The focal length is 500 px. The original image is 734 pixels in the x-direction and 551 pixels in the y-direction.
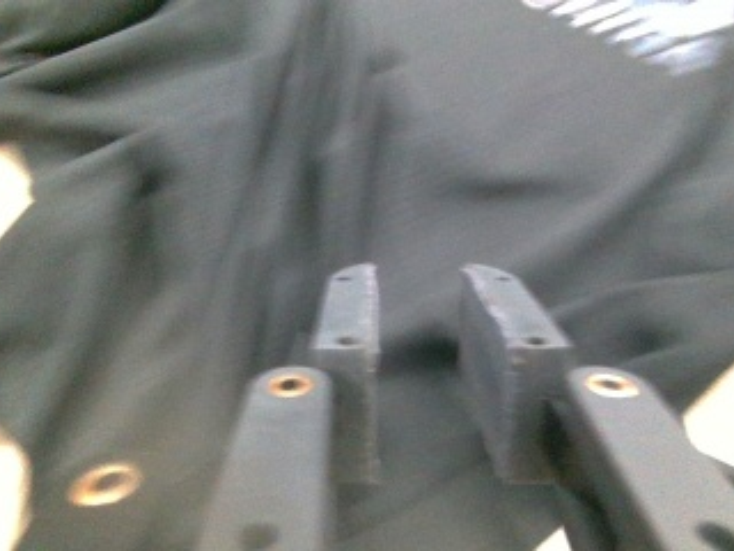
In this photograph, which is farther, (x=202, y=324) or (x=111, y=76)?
(x=111, y=76)

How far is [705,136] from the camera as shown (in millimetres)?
165

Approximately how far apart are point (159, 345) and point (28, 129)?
120 millimetres

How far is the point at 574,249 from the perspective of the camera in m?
0.138

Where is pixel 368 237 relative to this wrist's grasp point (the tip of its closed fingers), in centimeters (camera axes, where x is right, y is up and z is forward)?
(-1.0, 2.0, 4.2)

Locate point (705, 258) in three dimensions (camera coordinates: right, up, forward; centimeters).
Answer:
(9.2, 0.5, 13.3)

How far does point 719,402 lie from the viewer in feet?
0.362

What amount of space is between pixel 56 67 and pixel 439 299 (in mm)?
179

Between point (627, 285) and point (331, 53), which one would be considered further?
point (331, 53)

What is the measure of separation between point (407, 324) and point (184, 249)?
0.071 metres

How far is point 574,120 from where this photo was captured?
0.171 meters

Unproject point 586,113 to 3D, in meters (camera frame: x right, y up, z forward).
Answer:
(0.077, 0.057, 0.173)

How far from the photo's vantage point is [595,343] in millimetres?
121

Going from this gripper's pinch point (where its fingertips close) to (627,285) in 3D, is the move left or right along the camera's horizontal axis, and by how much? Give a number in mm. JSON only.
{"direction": "right", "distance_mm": 58}

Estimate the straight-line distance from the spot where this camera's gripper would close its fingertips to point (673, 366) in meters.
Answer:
0.061

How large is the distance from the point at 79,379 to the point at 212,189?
6.9 centimetres

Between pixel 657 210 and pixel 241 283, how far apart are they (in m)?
0.125

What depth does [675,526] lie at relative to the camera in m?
0.046

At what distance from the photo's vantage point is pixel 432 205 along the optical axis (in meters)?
0.159

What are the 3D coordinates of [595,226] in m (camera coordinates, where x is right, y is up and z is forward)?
(0.066, 0.014, 0.143)

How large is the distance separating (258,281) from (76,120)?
108 millimetres

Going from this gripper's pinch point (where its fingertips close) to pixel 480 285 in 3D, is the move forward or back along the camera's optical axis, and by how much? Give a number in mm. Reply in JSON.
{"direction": "back", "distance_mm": 23}

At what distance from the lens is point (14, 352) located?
133mm

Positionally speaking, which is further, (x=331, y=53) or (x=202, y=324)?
(x=331, y=53)

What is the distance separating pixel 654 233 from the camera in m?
0.143
